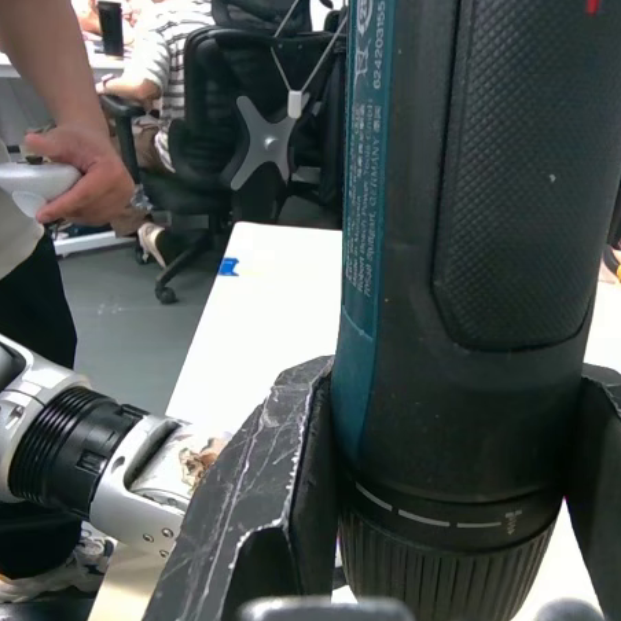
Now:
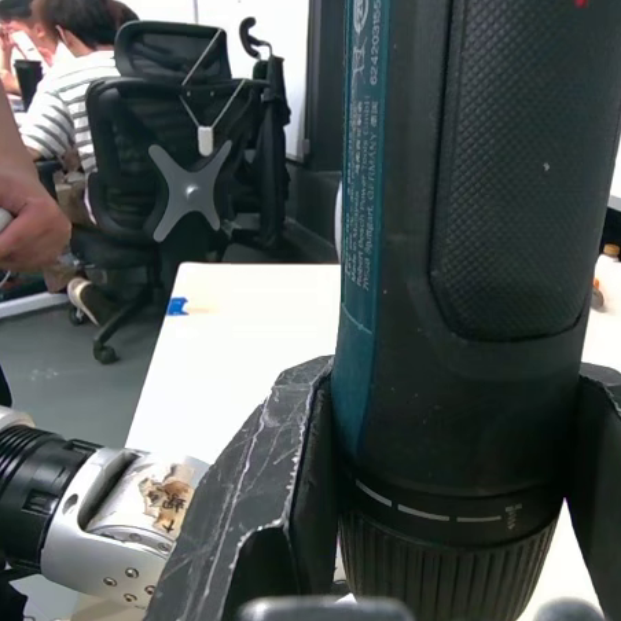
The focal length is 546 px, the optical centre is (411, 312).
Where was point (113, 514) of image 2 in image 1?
[154, 478]
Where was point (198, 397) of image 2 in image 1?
[240, 361]
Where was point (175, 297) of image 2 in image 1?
[227, 257]
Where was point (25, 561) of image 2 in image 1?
[77, 510]
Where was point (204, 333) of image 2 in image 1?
[251, 296]
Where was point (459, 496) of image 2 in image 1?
moved
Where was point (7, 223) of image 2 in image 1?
[75, 180]
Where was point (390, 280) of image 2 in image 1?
moved
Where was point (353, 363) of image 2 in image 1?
on the gripper
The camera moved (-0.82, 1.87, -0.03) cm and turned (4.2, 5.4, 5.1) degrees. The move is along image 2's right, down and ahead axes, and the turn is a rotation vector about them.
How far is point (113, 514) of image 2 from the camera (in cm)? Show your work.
Same point in image 1: (154, 478)
Lens distortion: small
With the camera's turn undone = (154, 478) rotated by (-4.2, -5.4, -5.1) degrees = (99, 559)
Parallax in y = 559 − 514 = 45 px
Pixels from centre = 559 − 312 = 247 px
Depth = (focal length × move down − pixels from centre × move ahead) ÷ parallax = (546 × 1.87 − 247 × (-0.03)) ÷ 45 = (1021.02 − (-7.41)) ÷ 45 = 1028.43 ÷ 45 = 22.9 cm
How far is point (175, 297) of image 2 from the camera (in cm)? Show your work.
Same point in image 1: (227, 257)
Lens distortion: small
With the camera's turn undone = (227, 257) rotated by (-4.2, -5.4, -5.1) degrees = (166, 315)
Parallax in y = 315 − 297 = 18 px
Pixels from centre = 315 − 312 = 3 px
Depth = (focal length × move down − pixels from centre × move ahead) ÷ parallax = (546 × 1.87 − 3 × (-0.03)) ÷ 18 = (1021.02 − (-0.09)) ÷ 18 = 1021.11 ÷ 18 = 56.7 cm
